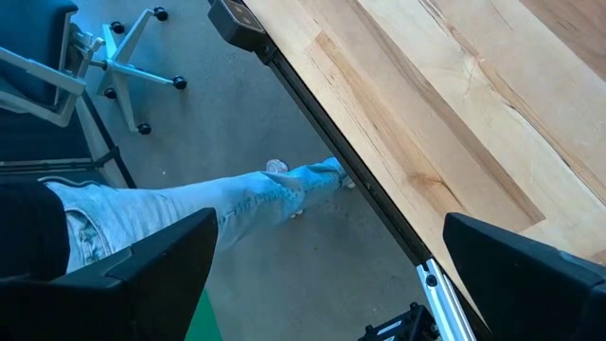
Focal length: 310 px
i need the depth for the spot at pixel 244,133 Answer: In this image, the depth of the spot at pixel 244,133 is roughly 146 cm.
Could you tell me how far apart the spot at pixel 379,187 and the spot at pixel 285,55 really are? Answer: The distance of the spot at pixel 379,187 from the spot at pixel 285,55 is about 18 cm.
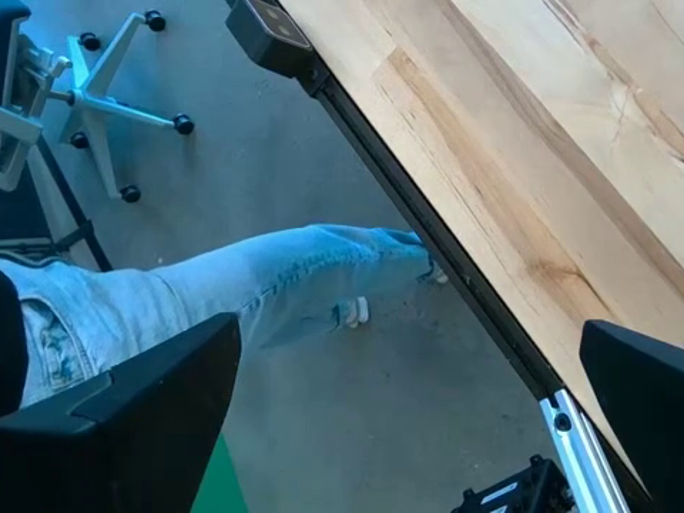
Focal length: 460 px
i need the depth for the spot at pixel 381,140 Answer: In this image, the depth of the spot at pixel 381,140 is roughly 34 cm.
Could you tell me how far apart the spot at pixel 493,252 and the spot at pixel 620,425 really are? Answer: The distance of the spot at pixel 493,252 from the spot at pixel 620,425 is about 22 cm.
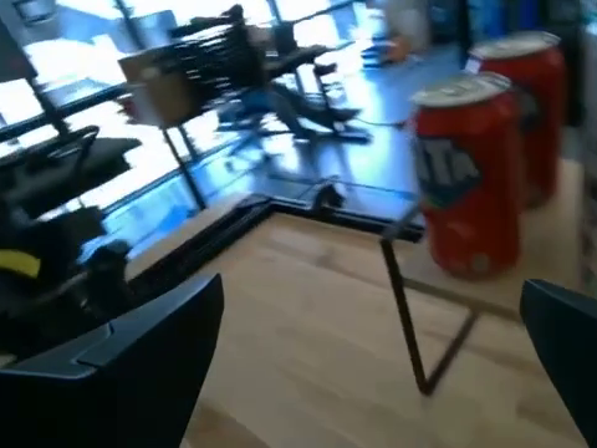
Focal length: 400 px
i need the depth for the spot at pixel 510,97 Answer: In this image, the depth of the spot at pixel 510,97 is roughly 22 cm.
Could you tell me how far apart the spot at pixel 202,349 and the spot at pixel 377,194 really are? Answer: The distance of the spot at pixel 202,349 from the spot at pixel 377,194 is about 257 cm.
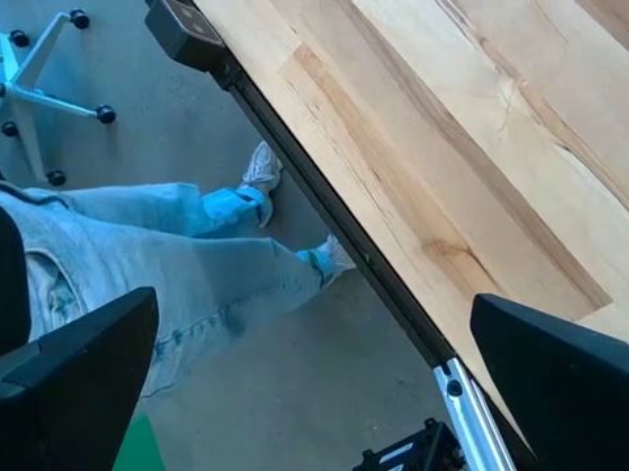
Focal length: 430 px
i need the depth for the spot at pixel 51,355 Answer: In this image, the depth of the spot at pixel 51,355 is roughly 7 cm.
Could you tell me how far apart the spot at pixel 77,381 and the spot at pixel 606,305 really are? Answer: The distance of the spot at pixel 77,381 from the spot at pixel 606,305 is about 29 cm.
